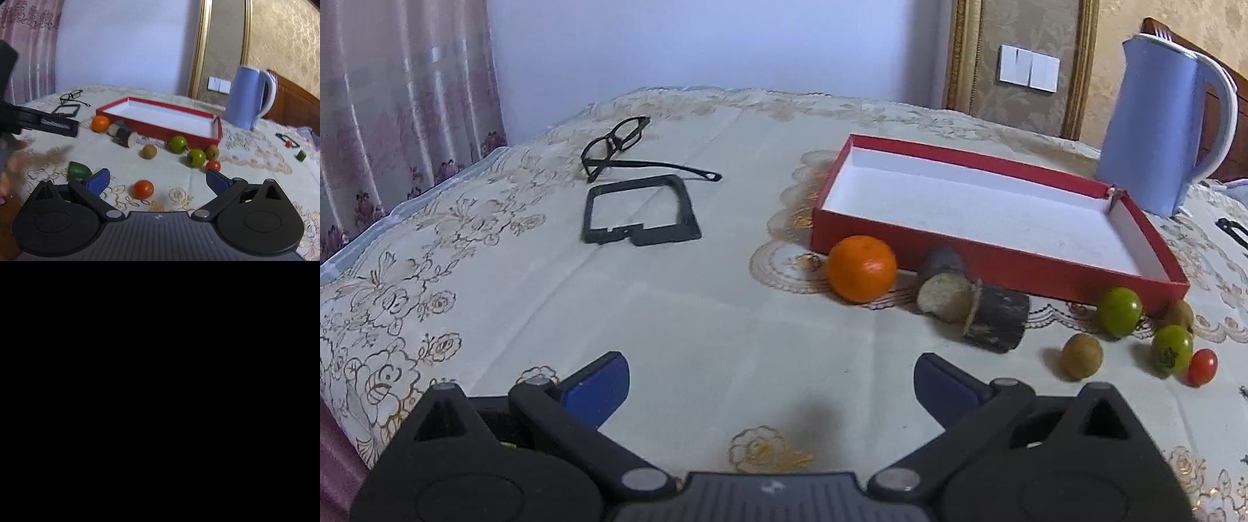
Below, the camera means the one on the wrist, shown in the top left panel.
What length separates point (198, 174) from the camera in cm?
24.1

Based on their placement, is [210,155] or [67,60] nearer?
[210,155]

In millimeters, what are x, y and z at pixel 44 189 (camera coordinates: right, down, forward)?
(-69, 33, 66)

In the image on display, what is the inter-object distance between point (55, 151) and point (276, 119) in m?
1.336

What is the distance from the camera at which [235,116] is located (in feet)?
1.642

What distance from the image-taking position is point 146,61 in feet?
3.346

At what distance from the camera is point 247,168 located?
0.267 m

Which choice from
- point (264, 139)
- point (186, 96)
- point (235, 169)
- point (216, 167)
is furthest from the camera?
point (186, 96)

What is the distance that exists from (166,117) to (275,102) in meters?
1.006

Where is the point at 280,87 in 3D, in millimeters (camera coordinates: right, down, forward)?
(985, -375, 869)

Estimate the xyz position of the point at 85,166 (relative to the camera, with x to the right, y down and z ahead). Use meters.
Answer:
(-0.107, 0.046, 0.194)

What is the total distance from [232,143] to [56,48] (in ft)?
4.949

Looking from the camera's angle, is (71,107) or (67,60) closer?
(71,107)

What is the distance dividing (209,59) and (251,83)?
0.573 m

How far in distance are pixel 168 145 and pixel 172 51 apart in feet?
2.997

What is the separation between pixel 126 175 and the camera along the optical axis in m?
0.220

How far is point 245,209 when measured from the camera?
0.053 metres

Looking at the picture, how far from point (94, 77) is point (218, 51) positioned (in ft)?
3.187

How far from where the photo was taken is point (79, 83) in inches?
43.71

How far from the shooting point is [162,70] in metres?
1.041

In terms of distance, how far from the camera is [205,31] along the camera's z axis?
0.804m

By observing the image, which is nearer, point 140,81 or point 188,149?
point 188,149

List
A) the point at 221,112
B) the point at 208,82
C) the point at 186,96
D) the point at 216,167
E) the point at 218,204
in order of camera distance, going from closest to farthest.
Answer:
the point at 218,204
the point at 216,167
the point at 221,112
the point at 208,82
the point at 186,96
